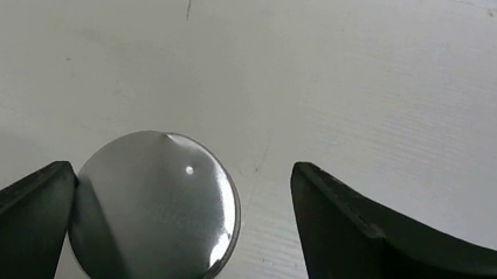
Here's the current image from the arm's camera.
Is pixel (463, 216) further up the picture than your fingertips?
no
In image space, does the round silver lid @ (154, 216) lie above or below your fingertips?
below
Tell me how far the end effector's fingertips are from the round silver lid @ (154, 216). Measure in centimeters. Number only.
1.6
